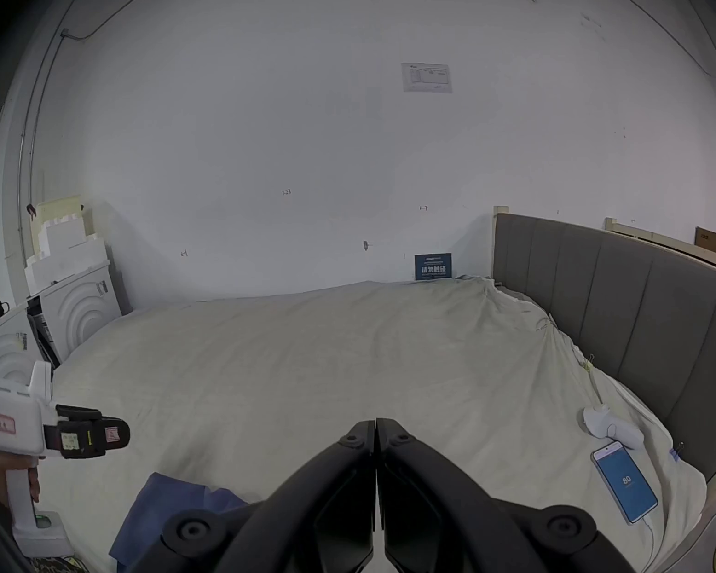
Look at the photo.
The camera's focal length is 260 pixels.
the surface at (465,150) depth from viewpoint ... 104 cm.
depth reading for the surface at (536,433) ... 32 cm.
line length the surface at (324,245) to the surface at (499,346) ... 88 cm.
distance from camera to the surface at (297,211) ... 116 cm.
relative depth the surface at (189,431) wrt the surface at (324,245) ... -80 cm.
